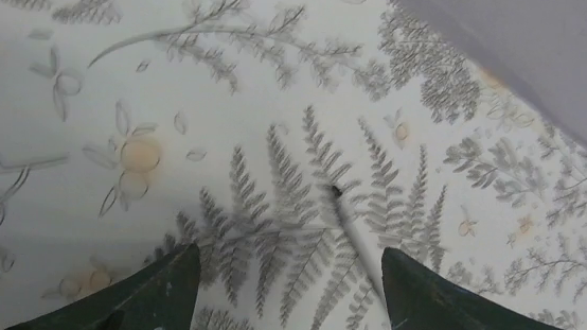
Along the line the hand is pointing, how far ahead of the fingertips does the white pen lie, in inches? Tell me briefly. Answer: 1.5 inches from the fingertips.
How far should the hand move laterally to line up with the white pen, in inches? Tell me briefly. Answer: Best guess: 1.0 inches to the right.
